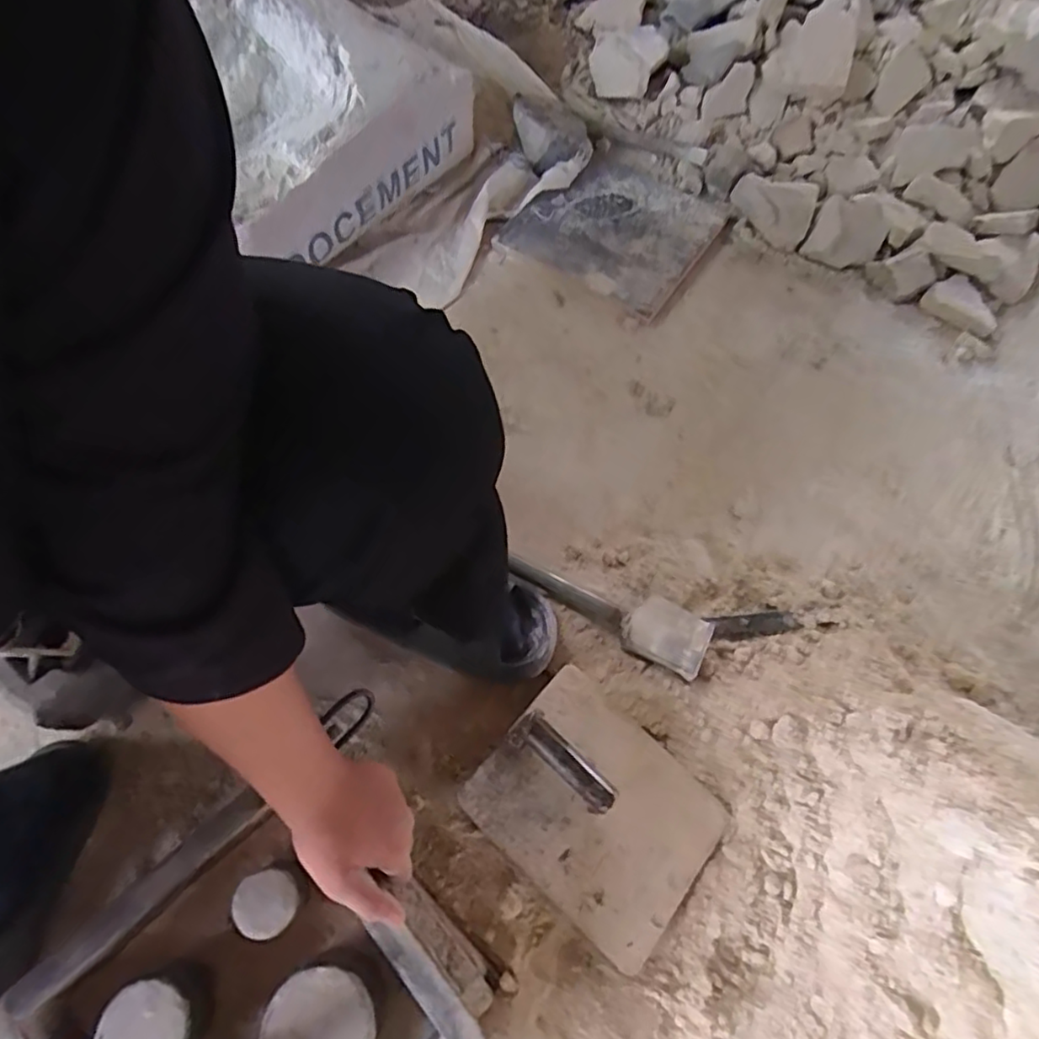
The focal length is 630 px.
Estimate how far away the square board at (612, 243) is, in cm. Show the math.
Endpoints: (538, 196), (680, 285)
Physical span ≈ 24.2 cm
Apparent span = √((680 − 538)² + (285 − 196)²) = 168 px
Depth = focal length × physical span ÷ apparent span = 630 × 24.2 ÷ 168 = 90.8 cm
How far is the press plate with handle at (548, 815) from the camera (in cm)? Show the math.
Endpoints: (508, 731), (684, 899)
Physical span ≈ 21.2 cm
Apparent span = √((684 − 508)² + (899 − 731)²) = 243 px
Depth = focal length × physical span ÷ apparent span = 630 × 21.2 ÷ 243 = 55.0 cm
